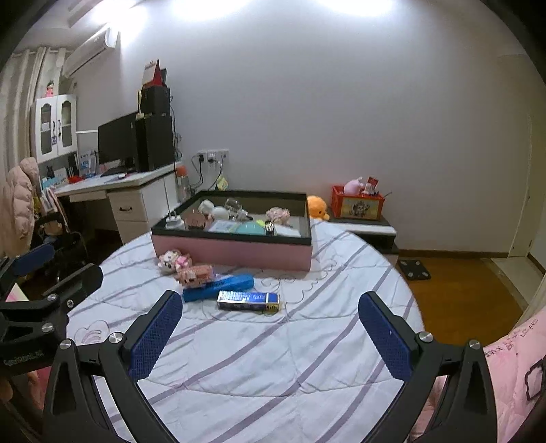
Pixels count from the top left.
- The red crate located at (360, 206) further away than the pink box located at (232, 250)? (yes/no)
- Yes.
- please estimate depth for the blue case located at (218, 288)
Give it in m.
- 0.272 m.
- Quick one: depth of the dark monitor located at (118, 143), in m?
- 1.231 m.
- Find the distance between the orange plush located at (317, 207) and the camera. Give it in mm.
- 1184 mm.
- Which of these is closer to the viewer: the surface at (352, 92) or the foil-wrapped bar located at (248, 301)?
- The foil-wrapped bar located at (248, 301).
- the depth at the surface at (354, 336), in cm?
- 20.6 cm.
